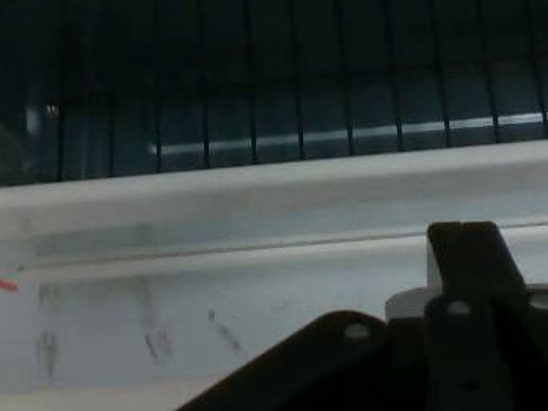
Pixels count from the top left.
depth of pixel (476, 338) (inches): 5.2
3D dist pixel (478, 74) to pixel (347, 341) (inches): 14.9
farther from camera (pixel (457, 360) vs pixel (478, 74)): pixel (478, 74)
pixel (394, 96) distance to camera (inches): 19.6
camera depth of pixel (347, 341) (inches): 5.5
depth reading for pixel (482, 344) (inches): 5.2
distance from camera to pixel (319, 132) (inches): 19.6
